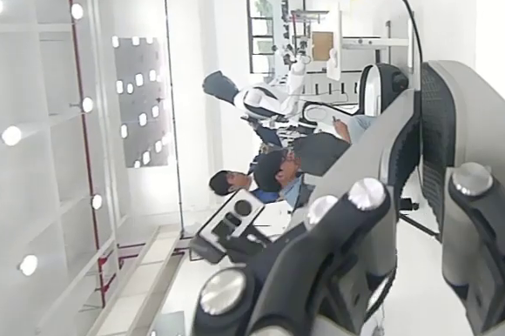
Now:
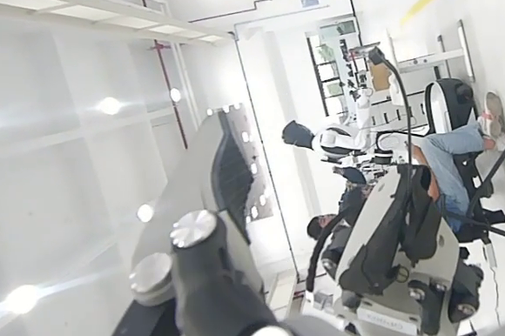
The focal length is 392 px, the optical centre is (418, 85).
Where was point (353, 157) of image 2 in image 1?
[273, 121]
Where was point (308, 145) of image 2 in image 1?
[230, 100]
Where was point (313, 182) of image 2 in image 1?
[220, 137]
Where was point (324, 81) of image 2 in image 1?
[255, 36]
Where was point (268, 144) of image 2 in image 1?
[178, 88]
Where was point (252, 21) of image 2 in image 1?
out of view
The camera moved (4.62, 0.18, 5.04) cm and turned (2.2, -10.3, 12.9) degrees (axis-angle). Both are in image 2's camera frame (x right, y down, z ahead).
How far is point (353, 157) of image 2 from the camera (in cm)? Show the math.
In image 1: (273, 121)
Lens distortion: small
Corrected for the turn = (273, 121) rotated by (-2.2, 10.3, -12.9) degrees = (360, 157)
Shift in x = 360 - 353 = 7 px, too small to triangulate
Depth ~ 312.9 cm
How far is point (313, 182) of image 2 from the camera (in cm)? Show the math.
In image 1: (220, 137)
Lens distortion: small
Corrected for the turn = (220, 137) rotated by (-2.2, 10.3, -12.9) degrees = (317, 181)
Shift in x = 317 - 313 = 4 px, too small to triangulate
Depth ~ 685.1 cm
